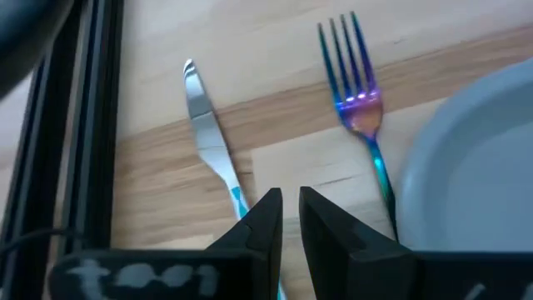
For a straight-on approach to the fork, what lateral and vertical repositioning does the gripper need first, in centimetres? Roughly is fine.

In the wrist camera view, aligning the jaws with the fork takes a move of 4 cm right and 3 cm up.

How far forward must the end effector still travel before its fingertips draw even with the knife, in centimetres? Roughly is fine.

Ignoring sideways offset, the knife is ahead of the fingertips along the tool axis by 8 cm.

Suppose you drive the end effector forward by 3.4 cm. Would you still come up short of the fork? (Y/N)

Y.

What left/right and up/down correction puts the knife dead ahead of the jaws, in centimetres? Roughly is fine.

Aligning the claw with the knife in the tool frame takes 5 cm left and 0 cm up.

